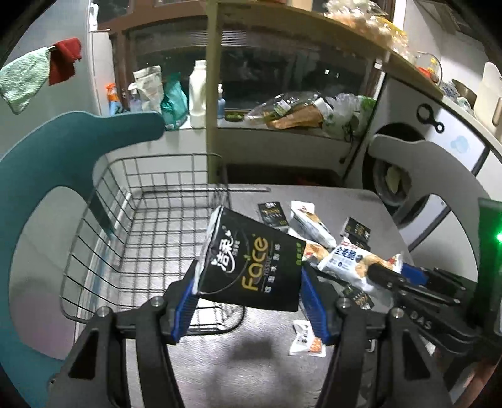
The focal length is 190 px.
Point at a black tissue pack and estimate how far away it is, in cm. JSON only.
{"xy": [247, 266], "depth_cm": 10.0}
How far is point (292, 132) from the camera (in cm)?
84.5
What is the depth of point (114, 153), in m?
0.782
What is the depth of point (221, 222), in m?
0.099
